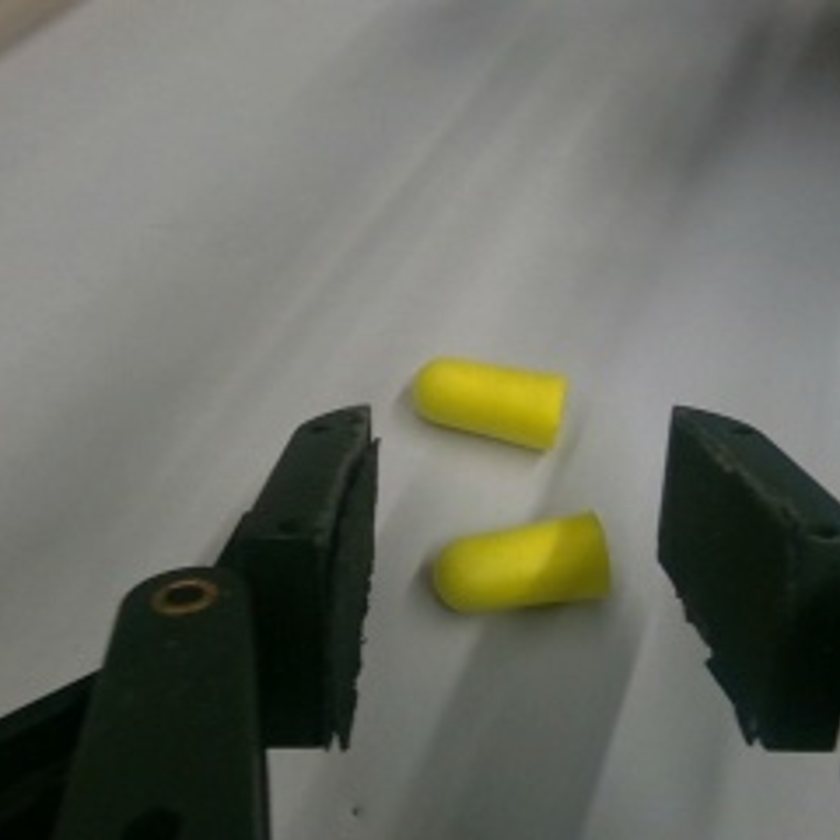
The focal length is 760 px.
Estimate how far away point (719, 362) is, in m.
0.142
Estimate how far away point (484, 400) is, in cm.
12.1
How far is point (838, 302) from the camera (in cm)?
15.4
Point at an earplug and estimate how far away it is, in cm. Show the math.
Location: (533, 565)
Opposite edges: (434, 581), (606, 552)
Apparent size = sqrt((606 - 434)**2 + (581 - 552)**2) = 174 px
Actual size ~ 2.5 cm
Depth = focal length * actual size / apparent size = 760 * 2.5 / 174 = 10.9 cm
